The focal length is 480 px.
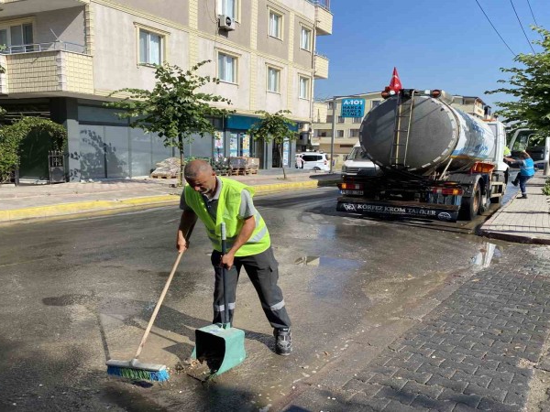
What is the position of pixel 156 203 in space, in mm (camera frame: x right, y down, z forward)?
(-3559, -69, 14452)

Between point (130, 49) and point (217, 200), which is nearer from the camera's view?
point (217, 200)

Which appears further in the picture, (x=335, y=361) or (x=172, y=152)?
(x=172, y=152)

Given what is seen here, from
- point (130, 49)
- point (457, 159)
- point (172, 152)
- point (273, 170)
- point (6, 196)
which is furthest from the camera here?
point (273, 170)

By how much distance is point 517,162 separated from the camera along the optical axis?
74.5 ft

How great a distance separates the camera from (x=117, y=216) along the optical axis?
1156 cm

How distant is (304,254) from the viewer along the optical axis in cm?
775

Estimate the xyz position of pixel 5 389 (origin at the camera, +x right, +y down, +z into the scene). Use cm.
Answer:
(-184, 125, 327)

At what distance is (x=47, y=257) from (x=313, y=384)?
508 cm

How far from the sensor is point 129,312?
4.83 meters

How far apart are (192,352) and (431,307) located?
2.79 m

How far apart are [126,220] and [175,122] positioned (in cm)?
618

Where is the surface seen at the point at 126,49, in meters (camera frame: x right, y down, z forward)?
(-5.85, -6.13, 18.90)

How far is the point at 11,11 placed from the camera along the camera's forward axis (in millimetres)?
17922

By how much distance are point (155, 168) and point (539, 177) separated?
24.1 m

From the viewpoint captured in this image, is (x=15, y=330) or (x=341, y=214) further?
(x=341, y=214)

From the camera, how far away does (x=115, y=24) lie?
60.0 ft

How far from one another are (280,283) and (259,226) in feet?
7.82

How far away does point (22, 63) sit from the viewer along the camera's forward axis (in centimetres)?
1705

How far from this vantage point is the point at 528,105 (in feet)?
35.8

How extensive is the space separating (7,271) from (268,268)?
421 centimetres

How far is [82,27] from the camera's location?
57.6 feet

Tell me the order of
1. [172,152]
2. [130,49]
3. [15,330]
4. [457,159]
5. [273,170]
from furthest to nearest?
[273,170] > [172,152] > [130,49] > [457,159] > [15,330]
